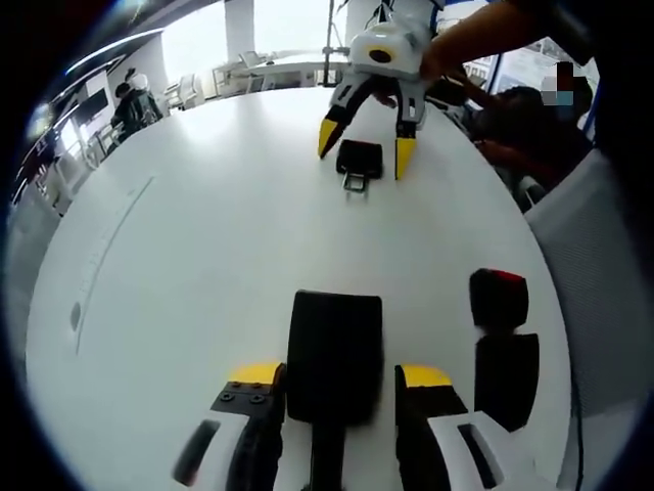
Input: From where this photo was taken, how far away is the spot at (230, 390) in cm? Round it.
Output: roughly 7 centimetres
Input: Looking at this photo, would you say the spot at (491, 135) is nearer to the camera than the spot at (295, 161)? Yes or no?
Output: no
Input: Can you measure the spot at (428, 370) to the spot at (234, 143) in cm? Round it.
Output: roughly 35 centimetres
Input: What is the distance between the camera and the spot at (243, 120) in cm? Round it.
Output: roughly 32 centimetres
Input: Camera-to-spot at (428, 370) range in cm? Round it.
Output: roughly 9 centimetres
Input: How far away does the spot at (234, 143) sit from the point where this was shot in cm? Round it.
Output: roughly 26 centimetres
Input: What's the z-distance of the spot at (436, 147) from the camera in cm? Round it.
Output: roughly 28 centimetres
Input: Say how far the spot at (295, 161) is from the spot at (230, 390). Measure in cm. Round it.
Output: roughly 24 centimetres
